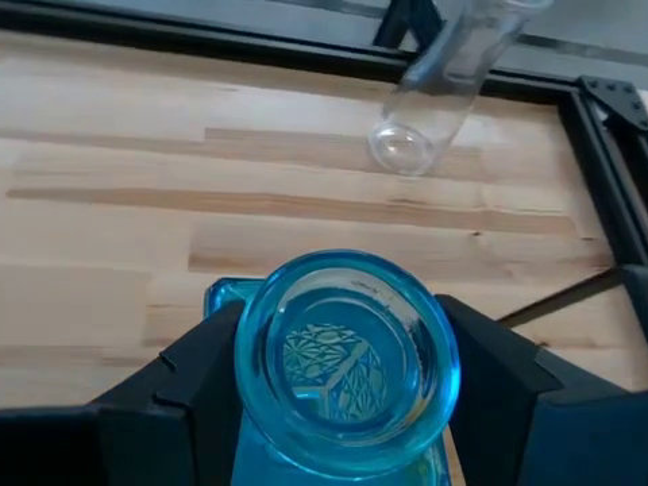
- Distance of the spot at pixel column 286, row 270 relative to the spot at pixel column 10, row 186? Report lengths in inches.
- 10.0in
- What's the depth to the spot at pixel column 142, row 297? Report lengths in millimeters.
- 254mm
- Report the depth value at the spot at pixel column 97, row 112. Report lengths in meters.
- 0.301m
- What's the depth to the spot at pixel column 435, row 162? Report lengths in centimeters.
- 35.6cm
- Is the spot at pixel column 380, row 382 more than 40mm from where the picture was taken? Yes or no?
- yes
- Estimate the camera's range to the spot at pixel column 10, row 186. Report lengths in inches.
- 10.3in
